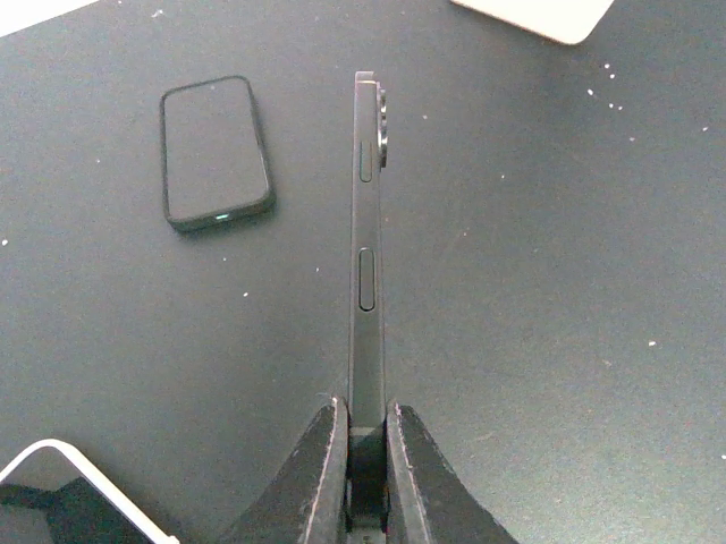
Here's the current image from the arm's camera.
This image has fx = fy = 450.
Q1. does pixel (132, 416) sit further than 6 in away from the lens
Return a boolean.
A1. True

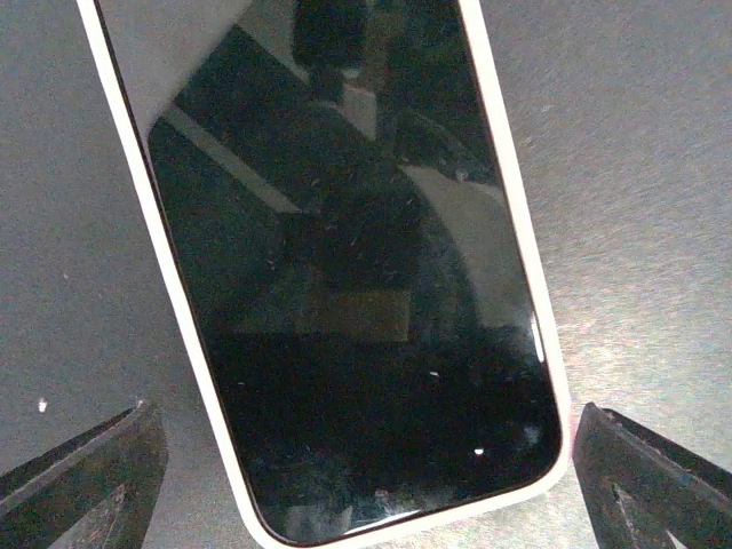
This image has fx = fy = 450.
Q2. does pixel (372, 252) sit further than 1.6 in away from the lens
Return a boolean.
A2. True

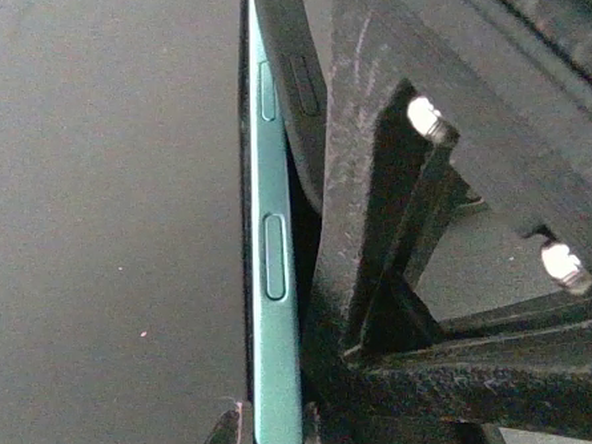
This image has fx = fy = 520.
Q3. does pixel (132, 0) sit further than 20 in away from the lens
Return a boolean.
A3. False

